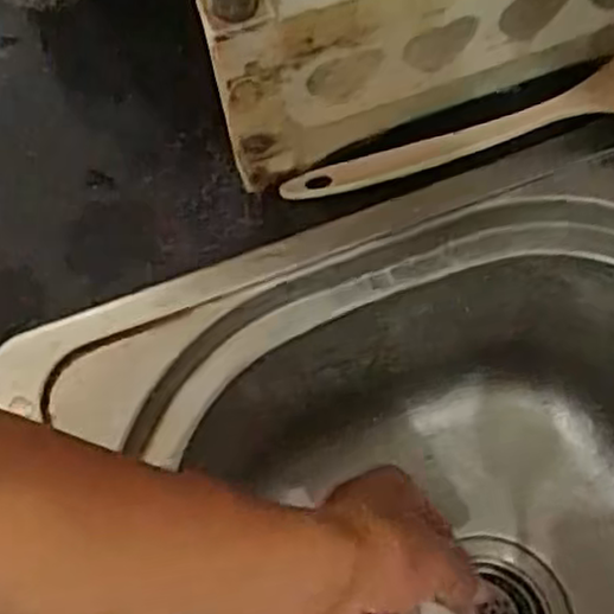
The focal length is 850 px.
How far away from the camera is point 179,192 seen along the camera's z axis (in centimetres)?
43.1

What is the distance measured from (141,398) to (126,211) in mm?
97

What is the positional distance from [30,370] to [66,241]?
72 mm

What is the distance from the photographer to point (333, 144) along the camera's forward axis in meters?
0.416

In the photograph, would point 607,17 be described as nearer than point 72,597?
No

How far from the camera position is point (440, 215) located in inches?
16.34

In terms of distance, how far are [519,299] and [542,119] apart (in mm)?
104

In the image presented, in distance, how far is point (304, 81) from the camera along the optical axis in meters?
0.361

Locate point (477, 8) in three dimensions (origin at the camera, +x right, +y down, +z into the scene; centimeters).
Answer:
(7.3, -12.9, 36.0)

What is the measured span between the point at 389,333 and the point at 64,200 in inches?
7.24

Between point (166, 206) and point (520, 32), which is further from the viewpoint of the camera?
point (166, 206)

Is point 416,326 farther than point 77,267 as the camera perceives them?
Yes

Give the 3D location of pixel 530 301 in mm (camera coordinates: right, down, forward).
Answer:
(126, -3, 471)

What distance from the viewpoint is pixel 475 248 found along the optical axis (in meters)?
0.422

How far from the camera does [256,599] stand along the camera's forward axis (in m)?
0.345

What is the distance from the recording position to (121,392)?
399mm

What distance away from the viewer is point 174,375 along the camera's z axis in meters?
0.403

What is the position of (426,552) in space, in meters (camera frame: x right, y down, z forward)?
(0.054, 0.111, 0.385)

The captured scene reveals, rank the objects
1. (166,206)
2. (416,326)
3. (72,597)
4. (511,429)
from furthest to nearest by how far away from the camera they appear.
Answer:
(511,429)
(416,326)
(166,206)
(72,597)

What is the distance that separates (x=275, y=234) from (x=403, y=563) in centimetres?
16.5

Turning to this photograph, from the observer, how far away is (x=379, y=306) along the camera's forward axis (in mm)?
430

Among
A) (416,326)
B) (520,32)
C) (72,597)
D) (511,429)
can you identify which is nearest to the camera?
(72,597)

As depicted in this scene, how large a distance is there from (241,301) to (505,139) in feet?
0.501
